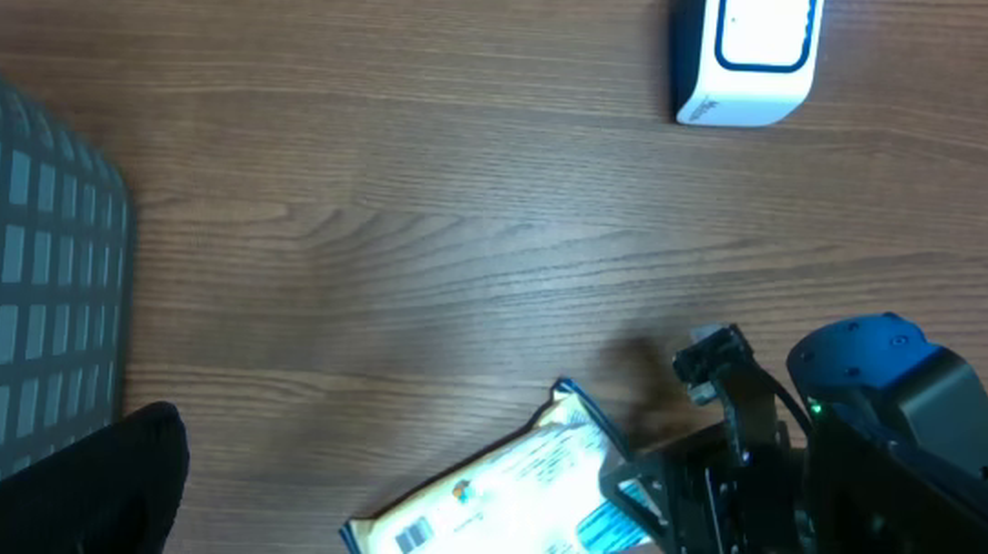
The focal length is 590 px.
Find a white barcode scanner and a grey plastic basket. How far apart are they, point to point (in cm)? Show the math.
White barcode scanner: pixel (748, 10), depth ≈ 41.7 cm
Grey plastic basket: pixel (15, 197), depth ≈ 26.8 cm
Difference in the image plane ≈ 42.5 cm
Depth difference = 41.7 − 26.8 = 14.9 cm
Distance = √(difference in the image plane² + depth difference²) = √(42.5² + 14.9²) = 45.0 cm
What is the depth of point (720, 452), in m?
0.331
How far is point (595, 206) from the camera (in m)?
0.470
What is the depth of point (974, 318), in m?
0.490
